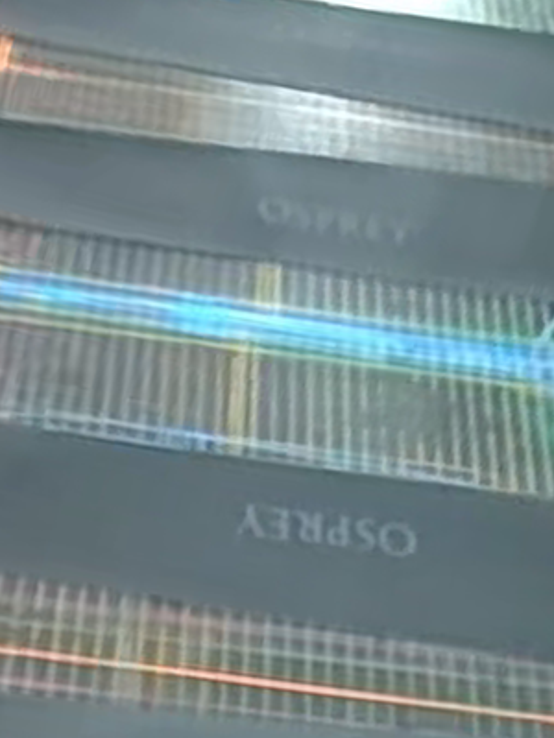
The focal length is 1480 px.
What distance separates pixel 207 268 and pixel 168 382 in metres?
0.09

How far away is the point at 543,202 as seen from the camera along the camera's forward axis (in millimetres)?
950

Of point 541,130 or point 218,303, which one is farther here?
point 541,130

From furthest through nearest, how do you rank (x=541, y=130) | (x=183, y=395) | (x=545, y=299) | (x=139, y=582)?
1. (x=541, y=130)
2. (x=545, y=299)
3. (x=183, y=395)
4. (x=139, y=582)

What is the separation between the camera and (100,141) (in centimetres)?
92.8

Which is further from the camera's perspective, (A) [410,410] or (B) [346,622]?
(A) [410,410]

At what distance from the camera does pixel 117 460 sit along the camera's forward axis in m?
0.77

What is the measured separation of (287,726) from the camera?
696 mm

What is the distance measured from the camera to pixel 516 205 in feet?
3.08

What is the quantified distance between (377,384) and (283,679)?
0.19 metres

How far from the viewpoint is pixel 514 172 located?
96.2 centimetres

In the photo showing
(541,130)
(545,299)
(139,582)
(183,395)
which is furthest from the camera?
(541,130)

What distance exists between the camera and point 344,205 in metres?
0.91

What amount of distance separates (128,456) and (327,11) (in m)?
0.41

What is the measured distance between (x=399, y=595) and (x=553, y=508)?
102 mm

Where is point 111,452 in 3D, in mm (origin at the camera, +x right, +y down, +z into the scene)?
(-87, 44, 777)

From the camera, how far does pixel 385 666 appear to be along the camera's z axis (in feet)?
2.38

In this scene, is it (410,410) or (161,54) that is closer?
(410,410)

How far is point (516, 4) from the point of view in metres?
1.06

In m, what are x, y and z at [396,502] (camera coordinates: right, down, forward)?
(0.062, 0.070, 0.784)

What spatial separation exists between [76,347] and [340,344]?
0.499ft

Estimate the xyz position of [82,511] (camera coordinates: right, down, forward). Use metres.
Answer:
(-0.099, 0.072, 0.748)

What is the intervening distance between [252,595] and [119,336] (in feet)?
0.57
